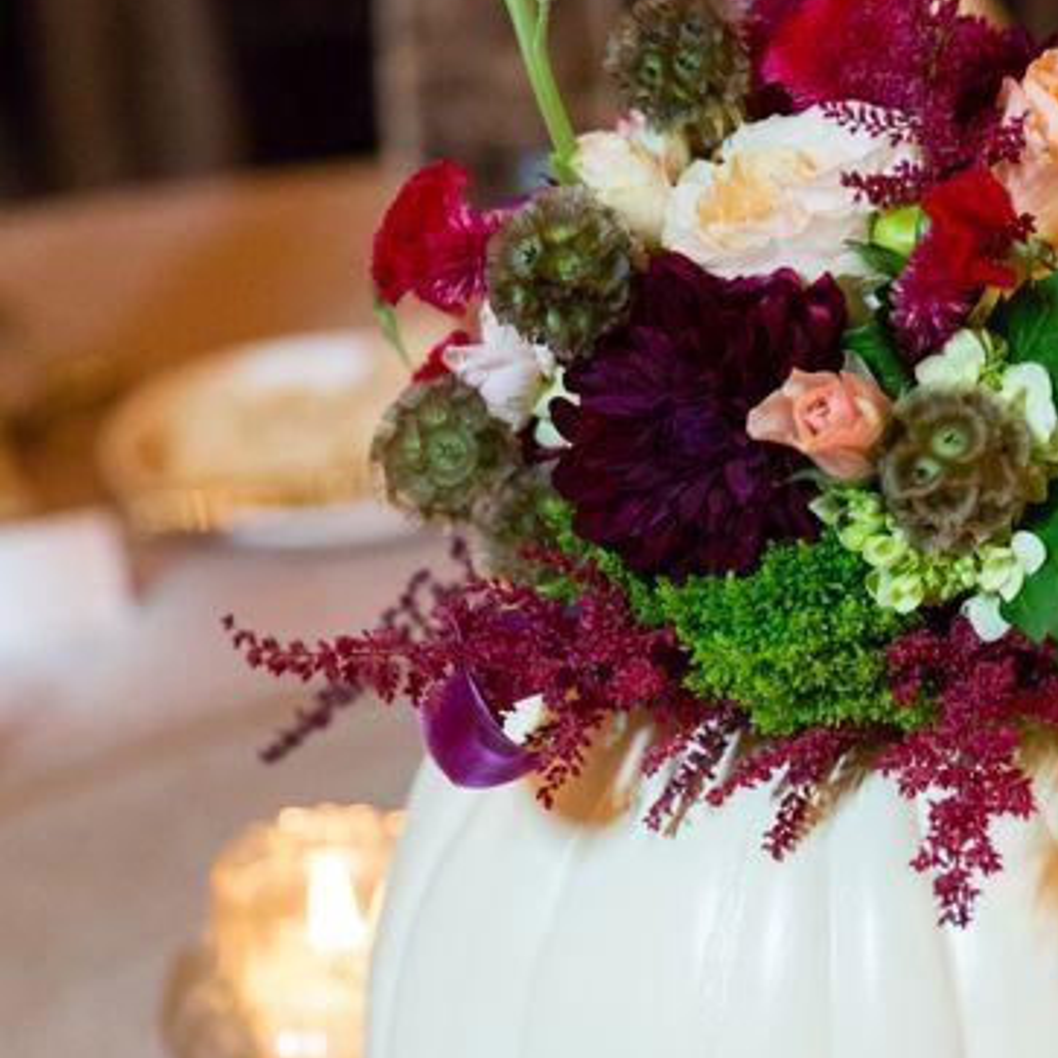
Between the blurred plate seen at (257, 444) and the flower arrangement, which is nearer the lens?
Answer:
In the depth comparison of the flower arrangement and the blurred plate seen at (257, 444), the closer one is the flower arrangement.
